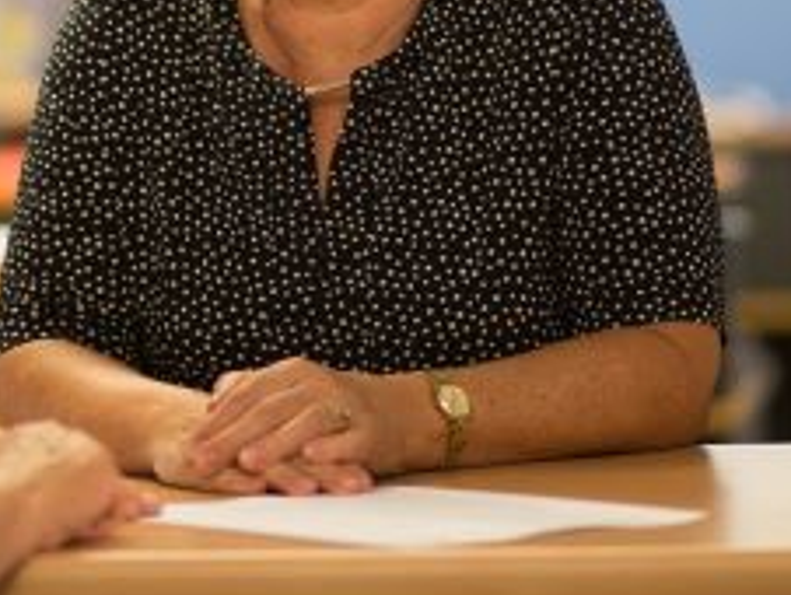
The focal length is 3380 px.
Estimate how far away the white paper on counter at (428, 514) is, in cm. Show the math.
Edge pixels: (156, 518), (702, 518)
True size ≈ 33.9 cm
Size in the image = 702 - 156 = 546 px
Depth = focal length * true size / size in the image = 3380 * 33.9 / 546 = 209.9 cm
